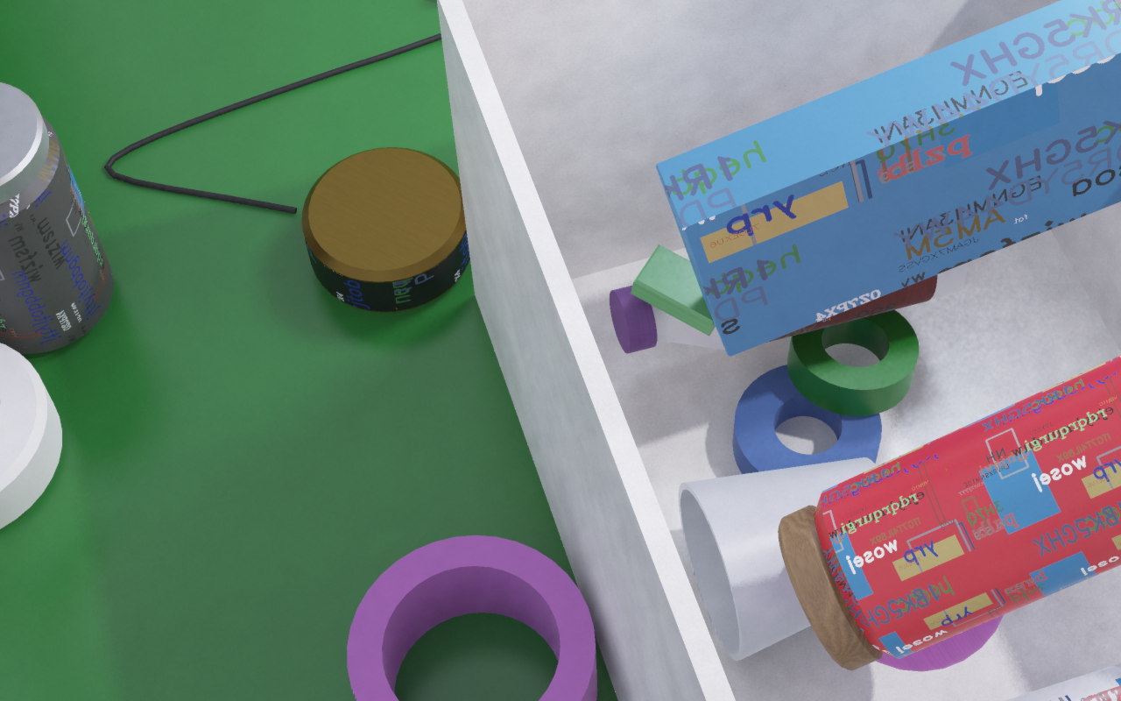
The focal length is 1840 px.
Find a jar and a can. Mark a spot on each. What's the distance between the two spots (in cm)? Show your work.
Jar: at (964, 525), depth ≈ 64.2 cm
Can: at (386, 230), depth ≈ 92.0 cm
Offset across the image ≈ 25.8 cm
Depth offset = 92.0 - 64.2 = 27.8 cm
Total distance = √(offset across the image² + depth offset²) = √(25.8² + 27.8²) = 37.9 cm
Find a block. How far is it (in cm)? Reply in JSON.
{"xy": [673, 289], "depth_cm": 81.5}
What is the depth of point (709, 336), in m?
0.839
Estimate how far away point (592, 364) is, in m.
0.654
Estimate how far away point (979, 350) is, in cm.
90.8
